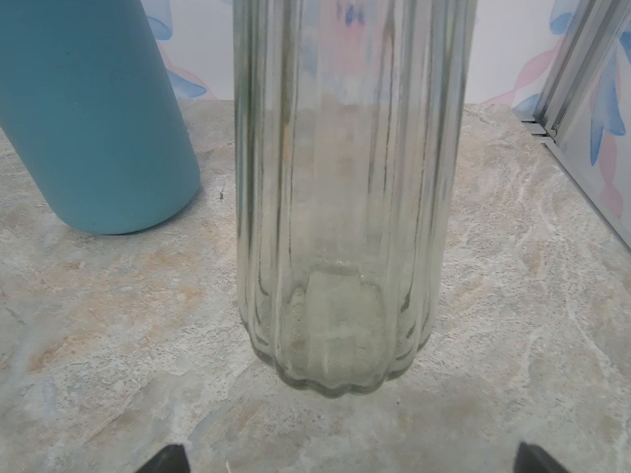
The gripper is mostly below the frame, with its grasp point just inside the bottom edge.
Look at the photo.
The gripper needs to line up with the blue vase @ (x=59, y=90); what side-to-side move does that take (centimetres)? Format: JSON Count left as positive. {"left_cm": 14.5}
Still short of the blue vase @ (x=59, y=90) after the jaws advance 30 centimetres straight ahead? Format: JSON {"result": false}
